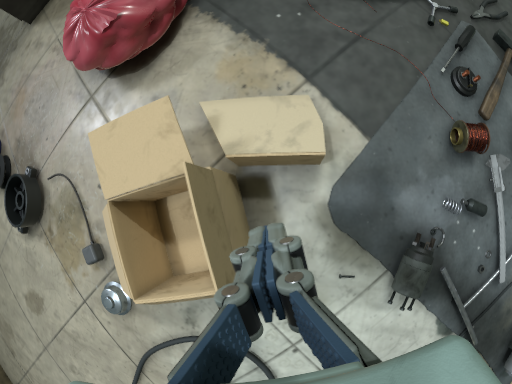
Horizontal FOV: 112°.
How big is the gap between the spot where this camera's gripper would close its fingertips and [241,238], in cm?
16.0

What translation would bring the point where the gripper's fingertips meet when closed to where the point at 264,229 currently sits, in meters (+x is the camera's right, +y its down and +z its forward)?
(-0.004, -0.013, 0.008)

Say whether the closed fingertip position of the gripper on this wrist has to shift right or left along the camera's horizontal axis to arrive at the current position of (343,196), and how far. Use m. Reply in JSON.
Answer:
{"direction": "right", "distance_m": 0.116}

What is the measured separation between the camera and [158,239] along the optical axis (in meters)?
0.388

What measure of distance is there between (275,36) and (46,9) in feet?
2.552

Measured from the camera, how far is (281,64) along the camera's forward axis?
15.11 inches

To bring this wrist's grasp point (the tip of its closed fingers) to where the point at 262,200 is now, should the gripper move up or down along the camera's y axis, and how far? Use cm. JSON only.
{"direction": "up", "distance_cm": 2.6}

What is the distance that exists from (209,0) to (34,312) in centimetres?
85.3

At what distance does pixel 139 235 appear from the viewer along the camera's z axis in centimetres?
34.1

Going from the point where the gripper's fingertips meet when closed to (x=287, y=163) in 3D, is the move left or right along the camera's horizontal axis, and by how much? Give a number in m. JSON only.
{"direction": "right", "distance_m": 0.035}

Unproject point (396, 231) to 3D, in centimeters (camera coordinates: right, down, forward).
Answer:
(20.8, 5.9, 34.8)

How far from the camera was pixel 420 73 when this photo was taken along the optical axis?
34.8cm

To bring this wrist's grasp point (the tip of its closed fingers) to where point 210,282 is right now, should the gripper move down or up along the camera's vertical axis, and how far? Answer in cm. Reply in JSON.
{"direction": "down", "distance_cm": 7.4}

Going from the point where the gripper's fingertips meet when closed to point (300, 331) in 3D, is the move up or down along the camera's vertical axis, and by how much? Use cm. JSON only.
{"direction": "down", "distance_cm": 1.9}

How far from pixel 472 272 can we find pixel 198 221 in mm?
444

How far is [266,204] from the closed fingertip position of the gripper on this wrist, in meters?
0.219

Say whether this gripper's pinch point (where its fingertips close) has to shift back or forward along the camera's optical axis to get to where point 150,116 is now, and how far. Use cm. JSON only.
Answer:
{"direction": "forward", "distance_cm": 10.1}

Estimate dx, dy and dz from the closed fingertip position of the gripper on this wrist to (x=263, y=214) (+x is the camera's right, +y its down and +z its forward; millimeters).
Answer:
(2, -5, 218)

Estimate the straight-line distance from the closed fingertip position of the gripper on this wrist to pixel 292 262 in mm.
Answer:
39

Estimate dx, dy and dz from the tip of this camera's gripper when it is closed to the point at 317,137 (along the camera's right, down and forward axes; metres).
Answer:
(0.067, -0.106, 0.149)
